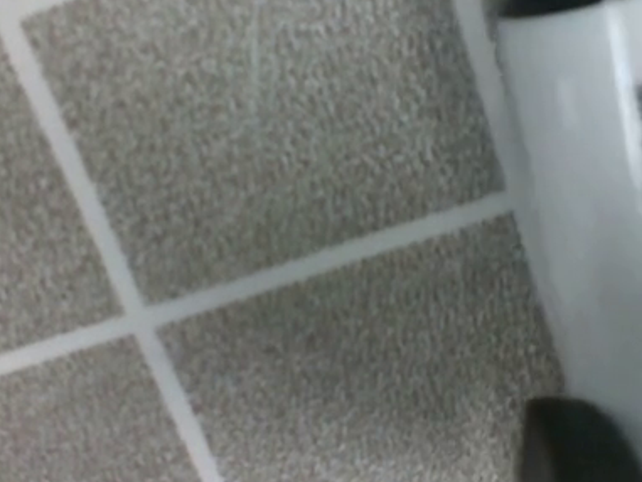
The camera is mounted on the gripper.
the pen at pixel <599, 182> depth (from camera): 9.8 cm
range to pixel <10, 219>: 11.8 cm
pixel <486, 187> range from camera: 11.6 cm
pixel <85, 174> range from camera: 11.6 cm
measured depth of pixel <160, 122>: 11.4 cm
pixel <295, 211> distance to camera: 11.7 cm
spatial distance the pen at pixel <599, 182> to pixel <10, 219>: 6.6 cm
